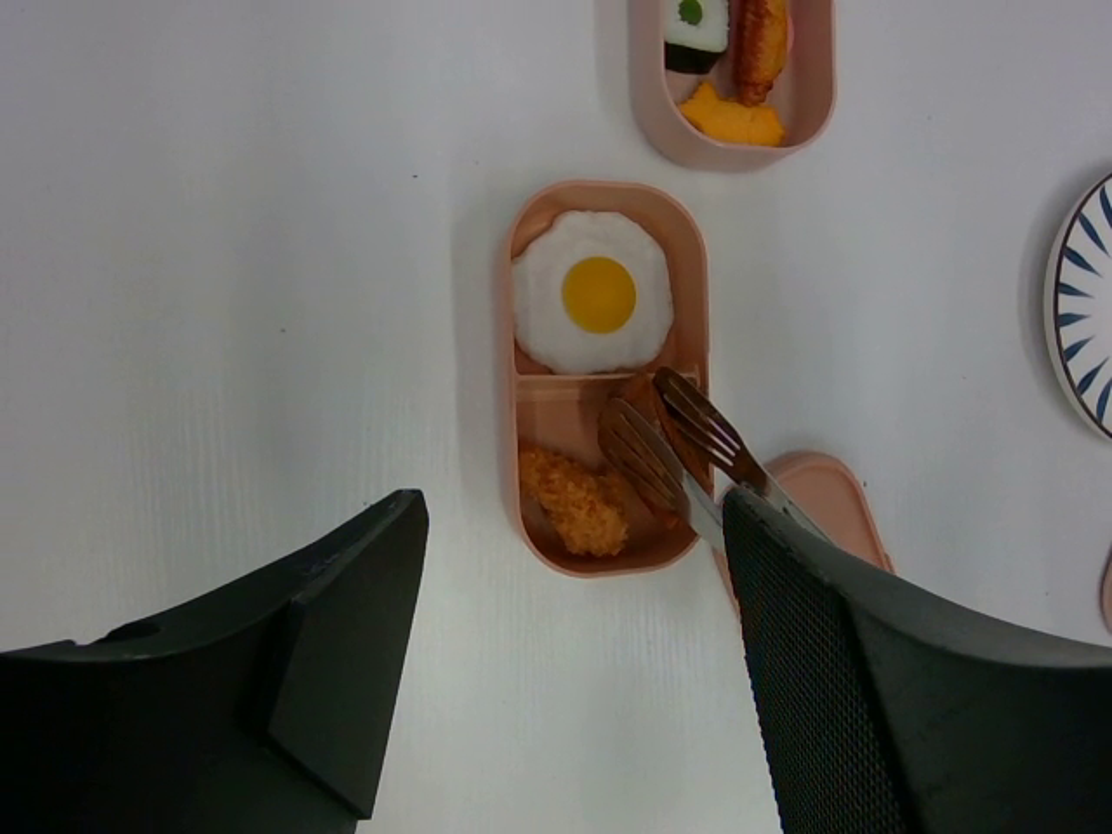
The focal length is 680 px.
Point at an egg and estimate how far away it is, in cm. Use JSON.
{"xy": [593, 294], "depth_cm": 35.0}
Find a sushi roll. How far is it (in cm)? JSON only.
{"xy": [697, 25], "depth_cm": 35.0}
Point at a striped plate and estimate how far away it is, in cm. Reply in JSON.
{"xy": [1079, 273], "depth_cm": 44.8}
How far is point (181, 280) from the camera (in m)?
0.310
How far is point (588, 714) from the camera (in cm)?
36.7
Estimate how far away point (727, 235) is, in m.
0.385
